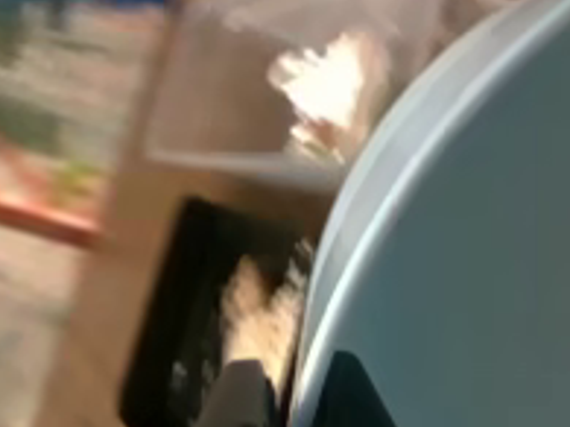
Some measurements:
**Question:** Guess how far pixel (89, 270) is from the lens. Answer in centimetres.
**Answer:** 114.6

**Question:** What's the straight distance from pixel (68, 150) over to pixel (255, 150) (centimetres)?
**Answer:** 50.8

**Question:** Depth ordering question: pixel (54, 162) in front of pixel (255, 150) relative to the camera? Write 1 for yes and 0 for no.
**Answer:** 0

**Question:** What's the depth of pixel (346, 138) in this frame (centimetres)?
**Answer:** 60.6

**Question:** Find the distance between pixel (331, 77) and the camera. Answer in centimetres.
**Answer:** 63.8

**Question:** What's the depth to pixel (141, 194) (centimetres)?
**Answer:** 105.6

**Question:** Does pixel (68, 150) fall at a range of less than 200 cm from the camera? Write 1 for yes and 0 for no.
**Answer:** 1

